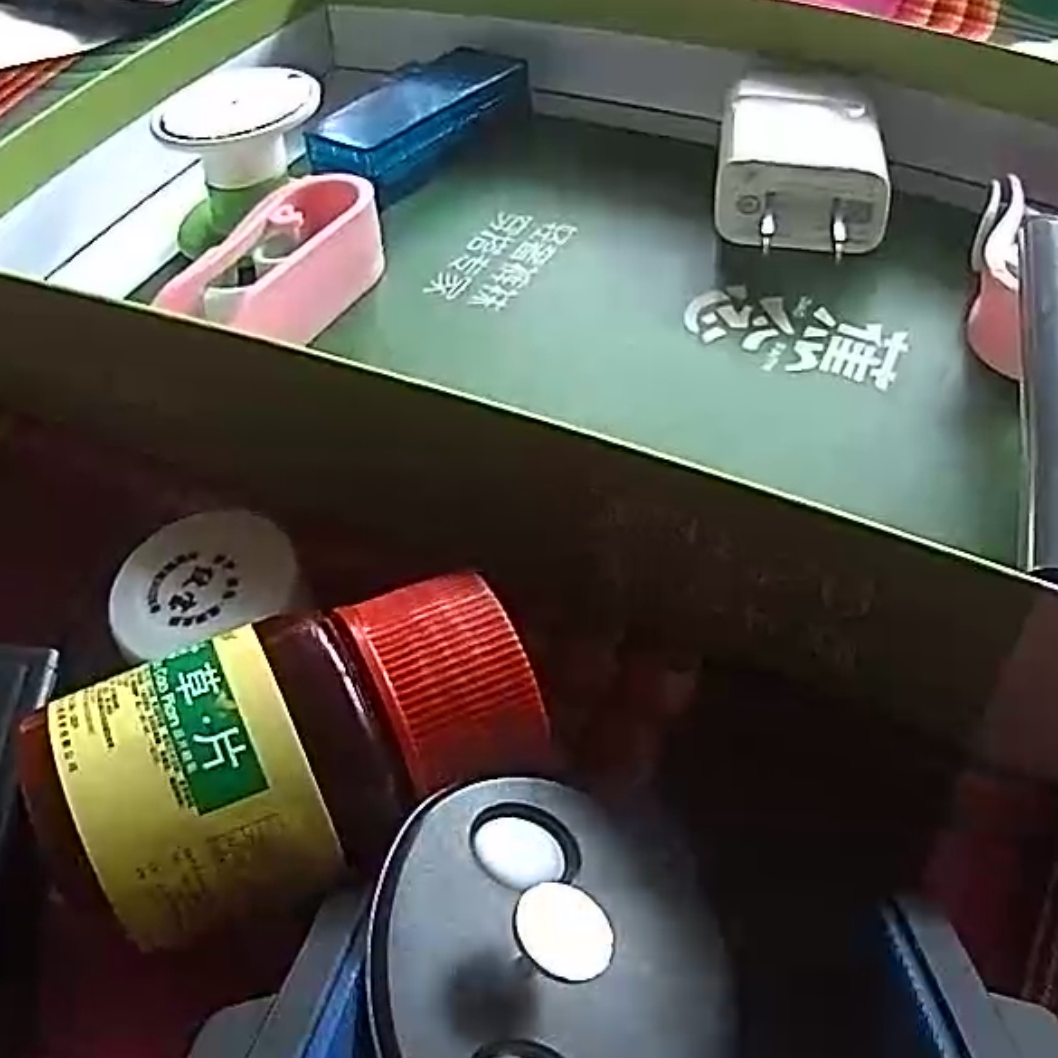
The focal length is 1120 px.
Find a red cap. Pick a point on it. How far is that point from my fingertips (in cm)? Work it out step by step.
Where the fingertips would meet: at (628, 934), depth: about 12.9 cm
Red cap: at (447, 679), depth: about 11.7 cm
Ahead = object depth - fingertip depth = 11.7 - 12.9 = -1.2 cm
Right of the fingertips: about -1.9 cm
Down from the fingertips: about -3.1 cm
Total distance = sqrt(ahead^2 + right^2 + down^2) = sqrt((-1.2)^2 + (-1.9)^2 + (-3.1)^2) = 3.8 cm
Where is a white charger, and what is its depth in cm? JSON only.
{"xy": [802, 167], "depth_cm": 19.3}
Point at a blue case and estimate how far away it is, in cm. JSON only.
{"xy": [422, 113], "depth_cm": 21.7}
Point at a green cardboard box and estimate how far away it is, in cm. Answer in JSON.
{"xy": [449, 429], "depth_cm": 13.5}
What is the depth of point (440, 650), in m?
0.119
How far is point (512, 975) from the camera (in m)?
0.103
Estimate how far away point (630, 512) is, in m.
0.132
